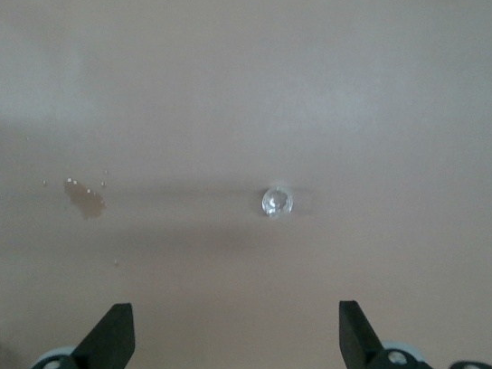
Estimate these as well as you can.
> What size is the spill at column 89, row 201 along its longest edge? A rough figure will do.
9 cm
